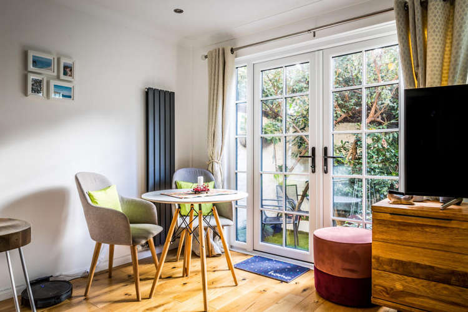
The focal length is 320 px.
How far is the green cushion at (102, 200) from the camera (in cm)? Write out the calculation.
Endpoints: (89, 198), (119, 198)
Actual span ≈ 25.1 cm
Apparent span = 119 - 89 = 30 px
Depth = focal length * actual span / apparent span = 320 * 25.1 / 30 = 267.7 cm
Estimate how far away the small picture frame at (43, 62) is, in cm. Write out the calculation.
Endpoints: (27, 59), (55, 65)
Actual span ≈ 23.4 cm
Apparent span = sqrt((55 - 27)^2 + (65 - 59)^2) = 29 px
Depth = focal length * actual span / apparent span = 320 * 23.4 / 29 = 258.2 cm
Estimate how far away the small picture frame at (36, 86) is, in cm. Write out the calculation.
Endpoints: (35, 73), (35, 96)
Actual span ≈ 17.9 cm
Apparent span = 96 - 73 = 23 px
Depth = focal length * actual span / apparent span = 320 * 17.9 / 23 = 249.0 cm
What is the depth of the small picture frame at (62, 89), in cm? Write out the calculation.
Endpoints: (48, 89), (74, 89)
Actual span ≈ 21.7 cm
Apparent span = 74 - 48 = 26 px
Depth = focal length * actual span / apparent span = 320 * 21.7 / 26 = 267.1 cm
